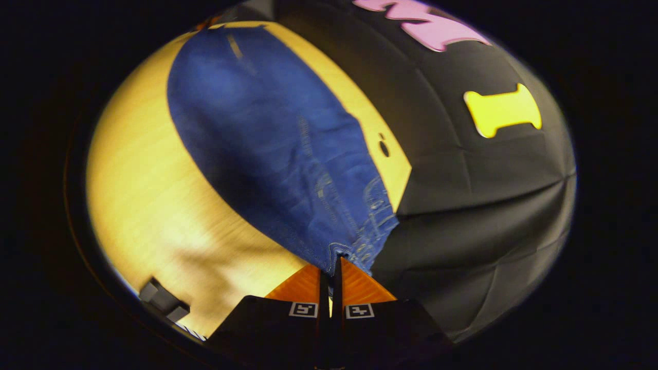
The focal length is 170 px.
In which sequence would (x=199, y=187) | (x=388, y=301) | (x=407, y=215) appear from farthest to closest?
1. (x=407, y=215)
2. (x=199, y=187)
3. (x=388, y=301)

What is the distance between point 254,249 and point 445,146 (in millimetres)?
516

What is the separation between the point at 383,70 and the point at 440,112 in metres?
0.21

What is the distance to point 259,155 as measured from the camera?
167 millimetres

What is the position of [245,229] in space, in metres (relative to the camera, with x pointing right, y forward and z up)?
(-0.089, 0.152, -0.048)

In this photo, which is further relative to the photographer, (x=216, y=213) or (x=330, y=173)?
(x=330, y=173)

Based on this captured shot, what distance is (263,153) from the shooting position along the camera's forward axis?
170mm

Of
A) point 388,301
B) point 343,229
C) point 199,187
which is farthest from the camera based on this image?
point 343,229

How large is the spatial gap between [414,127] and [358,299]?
1.595ft

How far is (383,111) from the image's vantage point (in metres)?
0.43

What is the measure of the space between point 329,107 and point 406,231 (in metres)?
0.51

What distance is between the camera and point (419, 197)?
1.725 feet

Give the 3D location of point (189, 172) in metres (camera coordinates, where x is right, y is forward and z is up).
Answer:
(-0.144, 0.122, 0.019)

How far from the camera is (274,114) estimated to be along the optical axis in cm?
19.2

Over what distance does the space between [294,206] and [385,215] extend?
0.19 metres

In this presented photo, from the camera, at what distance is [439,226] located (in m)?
0.46

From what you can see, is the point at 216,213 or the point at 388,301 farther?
the point at 216,213

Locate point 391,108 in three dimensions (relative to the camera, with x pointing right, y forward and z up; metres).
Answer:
(0.181, 0.404, 0.269)

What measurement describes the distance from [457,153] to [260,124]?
491 millimetres

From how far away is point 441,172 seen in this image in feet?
1.41

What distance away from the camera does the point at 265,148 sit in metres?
0.17

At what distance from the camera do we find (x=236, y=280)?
0.413ft

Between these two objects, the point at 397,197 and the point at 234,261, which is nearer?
the point at 234,261
